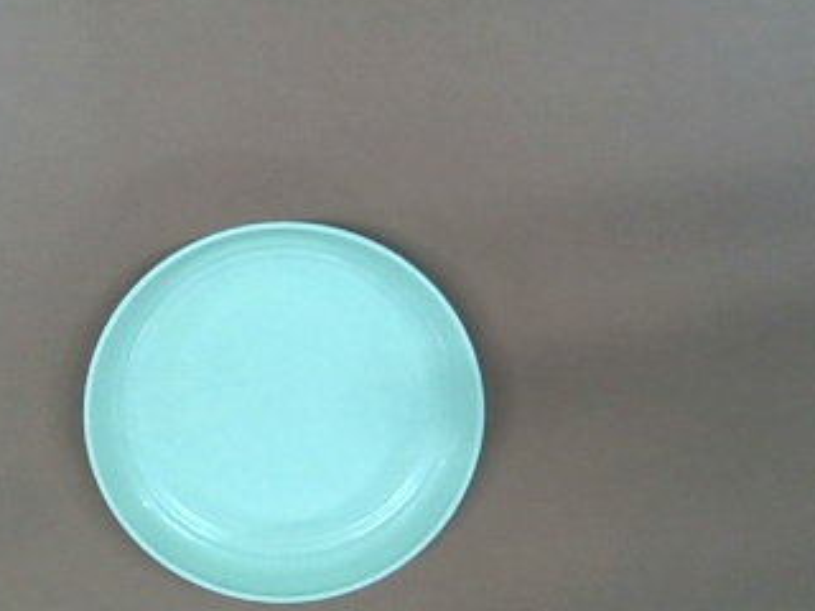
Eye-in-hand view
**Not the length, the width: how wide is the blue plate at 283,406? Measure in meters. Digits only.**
0.198

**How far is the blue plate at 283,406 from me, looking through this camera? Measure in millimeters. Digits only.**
509

